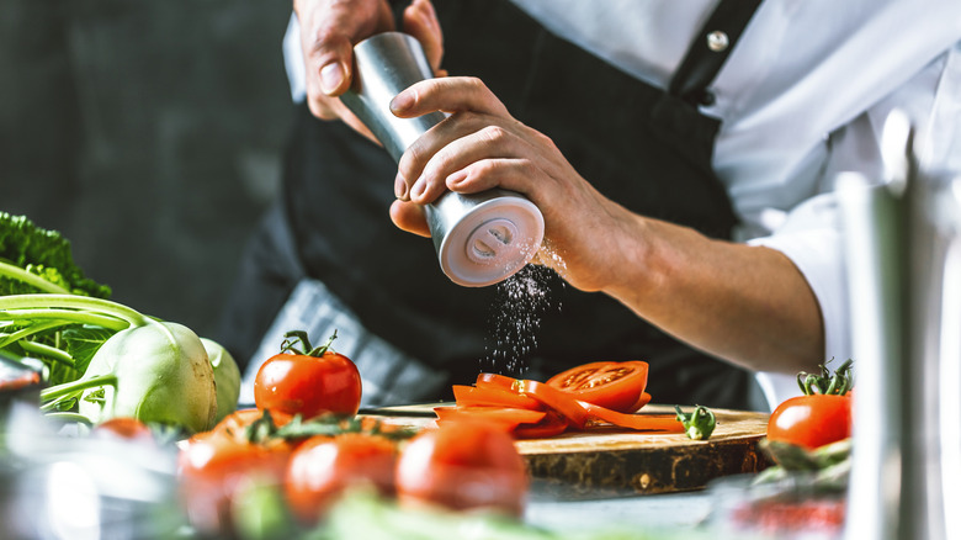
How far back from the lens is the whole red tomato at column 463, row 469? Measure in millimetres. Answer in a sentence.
Along the camera's viewing axis, the whole red tomato at column 463, row 469 is 621 millimetres out.
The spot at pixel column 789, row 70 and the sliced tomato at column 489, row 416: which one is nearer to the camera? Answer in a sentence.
Of the sliced tomato at column 489, row 416 and the spot at pixel column 789, row 70, the one nearer the lens is the sliced tomato at column 489, row 416.
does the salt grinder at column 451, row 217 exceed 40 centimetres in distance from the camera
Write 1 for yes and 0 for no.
1
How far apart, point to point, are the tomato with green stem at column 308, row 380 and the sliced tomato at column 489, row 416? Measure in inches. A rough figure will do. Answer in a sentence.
A string stretched from the tomato with green stem at column 308, row 380 to the sliced tomato at column 489, row 416 would measure 5 inches.
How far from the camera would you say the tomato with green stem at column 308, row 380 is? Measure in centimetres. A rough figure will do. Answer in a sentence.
Measured from the camera, the tomato with green stem at column 308, row 380 is 87 centimetres away.
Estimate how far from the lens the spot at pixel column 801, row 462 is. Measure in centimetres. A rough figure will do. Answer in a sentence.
The estimated depth of the spot at pixel column 801, row 462 from the camera is 68 centimetres.
